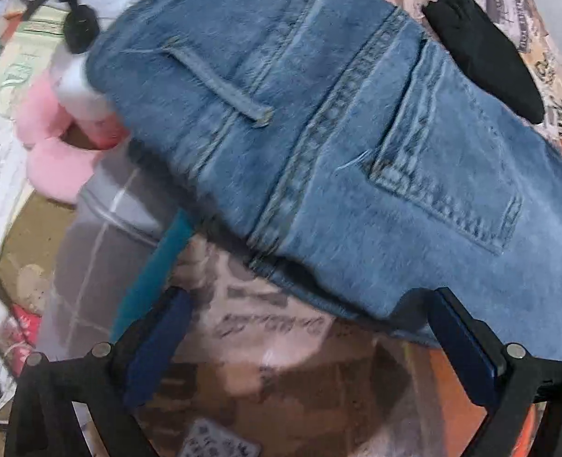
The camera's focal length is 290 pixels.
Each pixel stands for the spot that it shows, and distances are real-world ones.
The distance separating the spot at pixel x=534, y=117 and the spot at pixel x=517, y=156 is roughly 9.2 inches.
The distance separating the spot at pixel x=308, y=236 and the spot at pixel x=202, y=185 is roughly 1.6 inches.
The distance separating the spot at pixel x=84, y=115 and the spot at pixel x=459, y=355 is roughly 10.0 inches.
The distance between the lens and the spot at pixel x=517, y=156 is 6.8 inches.
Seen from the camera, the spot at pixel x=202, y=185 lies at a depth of 3.8 inches.
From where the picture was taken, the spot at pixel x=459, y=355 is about 2.9 inches away.
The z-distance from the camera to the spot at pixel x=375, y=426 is 3.8 inches.
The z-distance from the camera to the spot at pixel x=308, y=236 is 3.9 inches.
